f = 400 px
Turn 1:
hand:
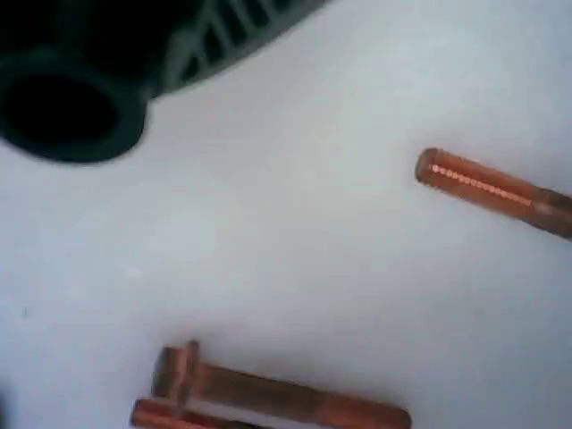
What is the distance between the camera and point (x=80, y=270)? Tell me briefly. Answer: Estimated at 12.0 centimeters.
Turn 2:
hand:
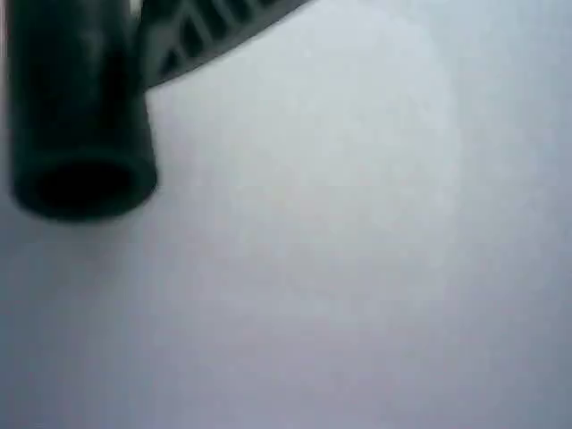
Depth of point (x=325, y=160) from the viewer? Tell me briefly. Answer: 4.0 centimeters or so.
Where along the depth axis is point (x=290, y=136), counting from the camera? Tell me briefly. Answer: About 4.1 centimeters from the camera.
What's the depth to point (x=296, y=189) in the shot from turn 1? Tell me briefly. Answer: The camera is 11.8 centimeters from point (x=296, y=189) in the shot from turn 1.
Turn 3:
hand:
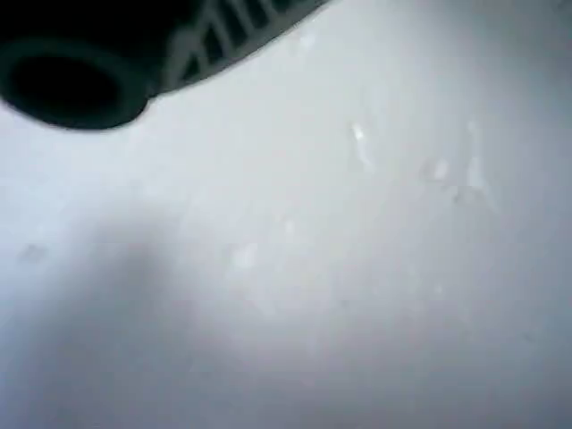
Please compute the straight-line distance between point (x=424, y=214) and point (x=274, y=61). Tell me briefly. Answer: Just about 3.4 centimeters.
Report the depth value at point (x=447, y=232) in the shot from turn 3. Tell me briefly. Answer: The camera is 6.5 centimeters from point (x=447, y=232) in the shot from turn 3.
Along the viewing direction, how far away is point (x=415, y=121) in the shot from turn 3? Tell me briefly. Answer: Its depth is about 6.8 centimeters.
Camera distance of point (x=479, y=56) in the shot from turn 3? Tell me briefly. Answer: Around 7.1 centimeters.
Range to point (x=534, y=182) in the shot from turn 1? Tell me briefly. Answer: About 11.9 centimeters from the camera.
